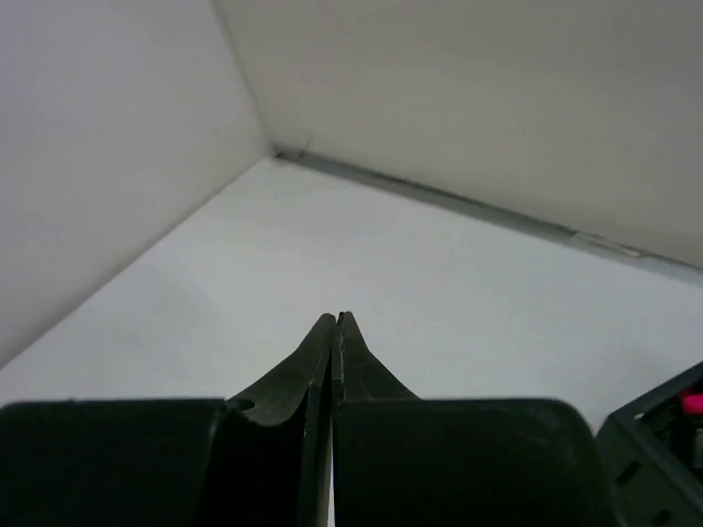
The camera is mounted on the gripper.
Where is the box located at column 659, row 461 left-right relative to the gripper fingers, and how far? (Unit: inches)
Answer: Should be 8.2 in to the right.
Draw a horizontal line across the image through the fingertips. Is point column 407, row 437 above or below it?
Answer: In the image, point column 407, row 437 is below the fingertips.
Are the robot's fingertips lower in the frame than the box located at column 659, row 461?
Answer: No.
